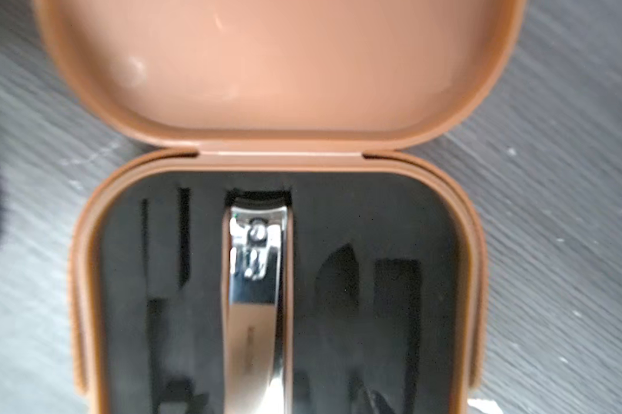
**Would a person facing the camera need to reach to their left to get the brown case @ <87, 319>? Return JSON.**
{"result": "no"}

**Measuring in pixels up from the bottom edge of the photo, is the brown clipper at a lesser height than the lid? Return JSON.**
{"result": "yes"}

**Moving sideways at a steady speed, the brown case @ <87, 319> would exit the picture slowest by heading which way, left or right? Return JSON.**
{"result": "right"}

